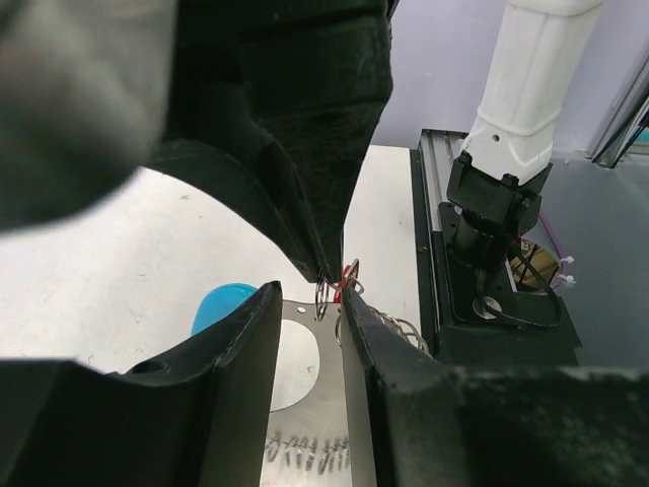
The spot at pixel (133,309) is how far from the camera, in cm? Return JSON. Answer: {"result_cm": 42.0}
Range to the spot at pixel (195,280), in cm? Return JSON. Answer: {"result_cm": 45.0}
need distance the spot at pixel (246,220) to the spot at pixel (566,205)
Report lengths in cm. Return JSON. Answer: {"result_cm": 58.5}
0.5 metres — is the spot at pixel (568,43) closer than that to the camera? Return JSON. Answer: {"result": true}
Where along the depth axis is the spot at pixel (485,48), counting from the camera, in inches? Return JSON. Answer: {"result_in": 23.3}
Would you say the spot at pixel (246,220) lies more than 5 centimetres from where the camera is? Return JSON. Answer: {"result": true}
